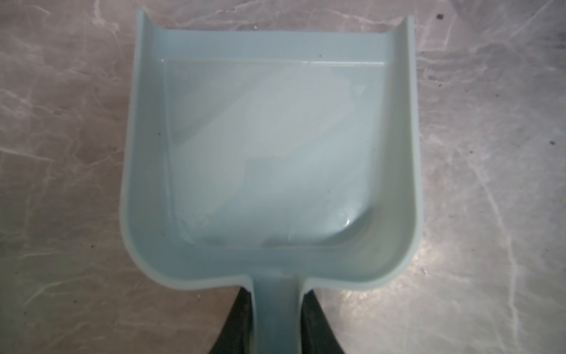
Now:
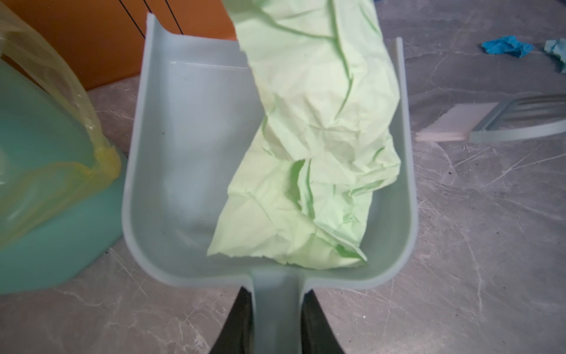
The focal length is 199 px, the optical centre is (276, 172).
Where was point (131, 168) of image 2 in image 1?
moved
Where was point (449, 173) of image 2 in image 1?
[439, 16]
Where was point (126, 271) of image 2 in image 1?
out of view
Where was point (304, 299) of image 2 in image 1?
on the gripper
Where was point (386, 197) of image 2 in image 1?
moved
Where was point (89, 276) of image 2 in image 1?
out of view
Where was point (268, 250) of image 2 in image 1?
moved
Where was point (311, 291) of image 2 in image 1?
on the gripper
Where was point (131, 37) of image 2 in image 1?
out of view
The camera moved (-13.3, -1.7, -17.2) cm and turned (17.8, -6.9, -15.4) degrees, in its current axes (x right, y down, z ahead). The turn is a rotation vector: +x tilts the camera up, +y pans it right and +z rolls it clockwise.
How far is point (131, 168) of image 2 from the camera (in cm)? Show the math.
In image 1: it moved, so can't triangulate
Depth ≈ 8.2 cm
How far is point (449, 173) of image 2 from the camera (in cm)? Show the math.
In image 1: (439, 16)
Lens distortion: small, but non-square pixels can throw off triangulation
Depth ≈ 28.4 cm
